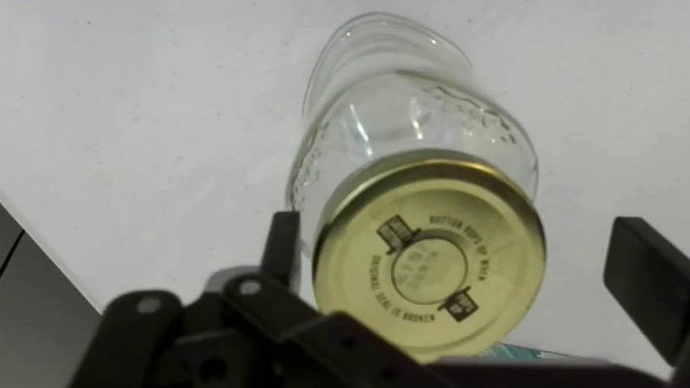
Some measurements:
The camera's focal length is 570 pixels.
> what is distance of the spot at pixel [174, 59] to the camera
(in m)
Approx. 0.310 m.
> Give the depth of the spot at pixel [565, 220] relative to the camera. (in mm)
Approx. 355 mm.
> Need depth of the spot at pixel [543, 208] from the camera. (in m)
Approx. 0.351 m.
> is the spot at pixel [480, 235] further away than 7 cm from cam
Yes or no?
Yes.
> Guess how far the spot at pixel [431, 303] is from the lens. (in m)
Approx. 0.165 m.
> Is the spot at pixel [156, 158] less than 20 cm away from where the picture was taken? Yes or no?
No.
